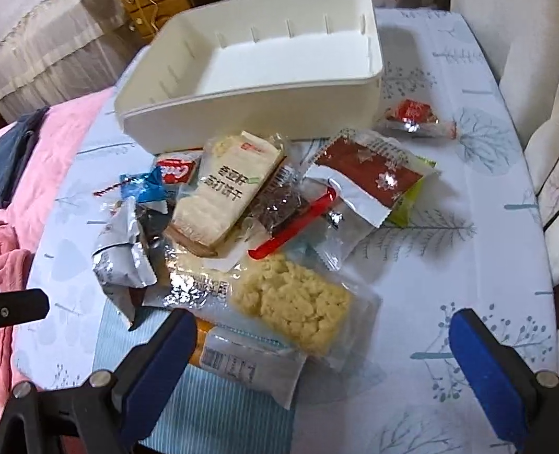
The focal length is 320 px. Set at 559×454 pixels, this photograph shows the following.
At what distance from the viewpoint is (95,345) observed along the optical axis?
0.302m

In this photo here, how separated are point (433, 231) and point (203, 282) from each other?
0.210 meters

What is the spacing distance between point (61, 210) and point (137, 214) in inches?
9.04

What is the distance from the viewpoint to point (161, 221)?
345 mm

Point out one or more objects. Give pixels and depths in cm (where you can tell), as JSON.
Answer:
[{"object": "green wrapper", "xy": [408, 200]}, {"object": "red pouch", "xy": [368, 171], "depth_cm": 23.0}]

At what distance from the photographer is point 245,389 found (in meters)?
0.249

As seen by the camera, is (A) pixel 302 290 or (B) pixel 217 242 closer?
(A) pixel 302 290

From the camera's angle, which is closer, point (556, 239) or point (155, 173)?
point (556, 239)

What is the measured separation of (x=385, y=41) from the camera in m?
0.401

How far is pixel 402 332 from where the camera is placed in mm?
238

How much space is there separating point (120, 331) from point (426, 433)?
30.8 centimetres

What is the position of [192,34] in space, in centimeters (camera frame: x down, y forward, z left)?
(-32.1, 45.7, 15.8)

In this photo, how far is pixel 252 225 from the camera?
0.857ft

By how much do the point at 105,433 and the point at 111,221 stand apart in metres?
0.265

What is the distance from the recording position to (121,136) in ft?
1.469

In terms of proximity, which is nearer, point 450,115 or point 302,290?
point 302,290

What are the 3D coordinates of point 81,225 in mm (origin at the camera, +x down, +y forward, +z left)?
(0, 387, 280)

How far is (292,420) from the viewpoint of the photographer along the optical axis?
0.228 m
